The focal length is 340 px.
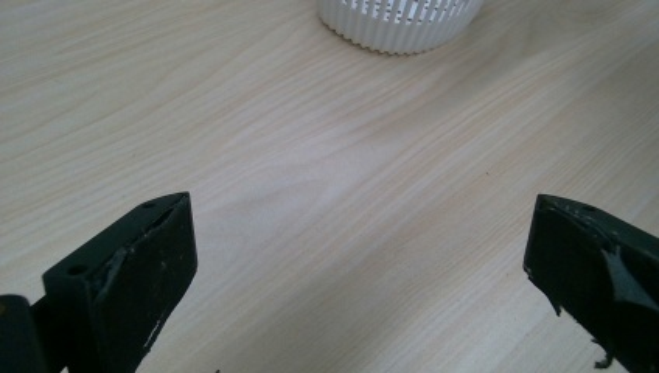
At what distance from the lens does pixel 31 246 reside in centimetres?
17.6

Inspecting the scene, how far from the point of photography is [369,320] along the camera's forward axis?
17.3 centimetres

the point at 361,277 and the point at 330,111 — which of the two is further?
the point at 330,111

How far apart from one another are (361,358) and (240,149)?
0.137m

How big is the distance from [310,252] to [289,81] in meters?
0.125

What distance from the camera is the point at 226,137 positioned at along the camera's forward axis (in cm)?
21.5

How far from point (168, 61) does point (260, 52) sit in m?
0.065

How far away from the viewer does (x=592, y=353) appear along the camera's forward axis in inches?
6.89

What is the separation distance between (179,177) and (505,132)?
0.718ft

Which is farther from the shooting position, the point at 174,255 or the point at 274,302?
the point at 274,302

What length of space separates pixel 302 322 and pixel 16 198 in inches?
6.81

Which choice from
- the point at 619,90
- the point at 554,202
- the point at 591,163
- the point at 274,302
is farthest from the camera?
the point at 619,90

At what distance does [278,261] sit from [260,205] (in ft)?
0.114

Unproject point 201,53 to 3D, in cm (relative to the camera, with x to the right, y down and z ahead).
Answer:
(-9.4, -9.7, 24.5)

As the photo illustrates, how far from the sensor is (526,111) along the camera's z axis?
248 millimetres

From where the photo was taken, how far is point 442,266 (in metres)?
0.189

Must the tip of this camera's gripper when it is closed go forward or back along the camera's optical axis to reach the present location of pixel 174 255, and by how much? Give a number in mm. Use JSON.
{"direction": "back", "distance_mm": 35}

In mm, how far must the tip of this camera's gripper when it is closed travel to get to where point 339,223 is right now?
83

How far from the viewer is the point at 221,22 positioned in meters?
0.261

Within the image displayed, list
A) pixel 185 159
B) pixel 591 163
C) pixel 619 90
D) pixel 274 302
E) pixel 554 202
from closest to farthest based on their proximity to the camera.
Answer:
1. pixel 554 202
2. pixel 274 302
3. pixel 185 159
4. pixel 591 163
5. pixel 619 90

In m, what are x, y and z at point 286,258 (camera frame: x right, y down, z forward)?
(-0.023, 0.039, 0.184)

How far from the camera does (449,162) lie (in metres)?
0.221

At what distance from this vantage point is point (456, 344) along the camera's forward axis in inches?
6.77

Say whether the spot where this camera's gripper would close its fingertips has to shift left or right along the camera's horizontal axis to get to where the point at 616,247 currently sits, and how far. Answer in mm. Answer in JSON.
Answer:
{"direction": "right", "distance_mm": 44}

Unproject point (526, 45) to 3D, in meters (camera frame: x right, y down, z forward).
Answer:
(0.165, -0.118, 0.281)

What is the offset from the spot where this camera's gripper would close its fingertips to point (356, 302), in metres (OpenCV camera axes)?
(0.005, 0.053, 0.063)

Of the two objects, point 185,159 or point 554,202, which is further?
point 185,159
